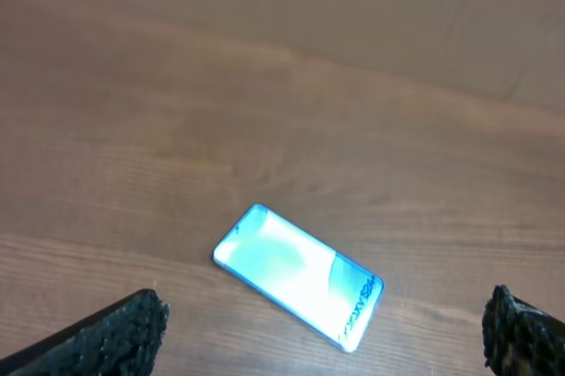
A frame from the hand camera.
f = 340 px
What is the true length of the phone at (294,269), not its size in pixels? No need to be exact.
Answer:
Roughly 6 inches at its longest.
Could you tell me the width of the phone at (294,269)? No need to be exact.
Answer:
Best guess: 3 inches.
